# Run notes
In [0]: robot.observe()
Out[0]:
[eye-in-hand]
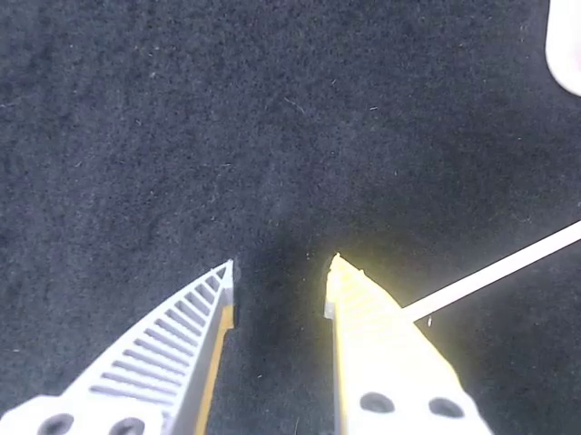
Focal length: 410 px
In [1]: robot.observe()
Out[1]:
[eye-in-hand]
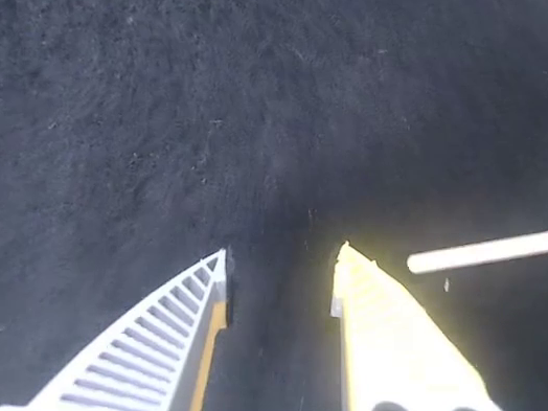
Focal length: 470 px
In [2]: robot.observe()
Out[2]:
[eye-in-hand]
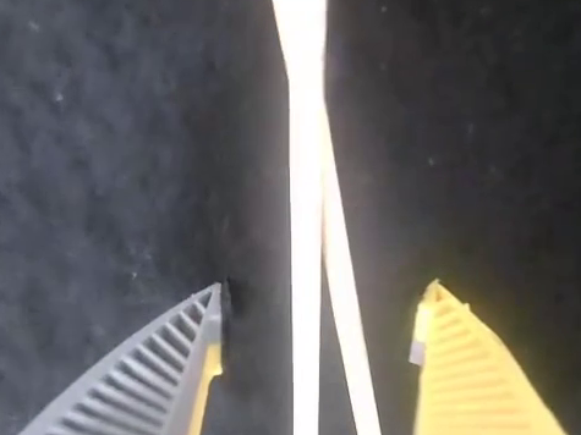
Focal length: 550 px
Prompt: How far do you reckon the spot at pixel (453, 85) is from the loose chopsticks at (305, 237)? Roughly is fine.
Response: 4 cm

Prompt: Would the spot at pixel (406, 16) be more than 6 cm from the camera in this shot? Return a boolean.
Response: True

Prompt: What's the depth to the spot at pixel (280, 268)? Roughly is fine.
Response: 12 cm

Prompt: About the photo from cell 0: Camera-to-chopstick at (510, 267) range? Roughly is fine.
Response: 16 cm

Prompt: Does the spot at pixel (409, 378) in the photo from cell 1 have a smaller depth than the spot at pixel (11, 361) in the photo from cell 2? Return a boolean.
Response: True

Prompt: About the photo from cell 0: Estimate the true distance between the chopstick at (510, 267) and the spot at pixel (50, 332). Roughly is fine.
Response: 17 cm

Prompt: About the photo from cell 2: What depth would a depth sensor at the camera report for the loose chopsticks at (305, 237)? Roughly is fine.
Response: 12 cm

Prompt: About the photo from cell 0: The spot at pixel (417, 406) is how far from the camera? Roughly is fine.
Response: 7 cm

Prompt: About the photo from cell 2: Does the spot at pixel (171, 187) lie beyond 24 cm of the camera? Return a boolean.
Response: False

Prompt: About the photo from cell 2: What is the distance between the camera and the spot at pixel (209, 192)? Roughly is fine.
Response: 11 cm

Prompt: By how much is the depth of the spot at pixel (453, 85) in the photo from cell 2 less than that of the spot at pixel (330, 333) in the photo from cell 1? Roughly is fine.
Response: 5 cm

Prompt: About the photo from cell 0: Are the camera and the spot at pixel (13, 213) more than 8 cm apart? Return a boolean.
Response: True

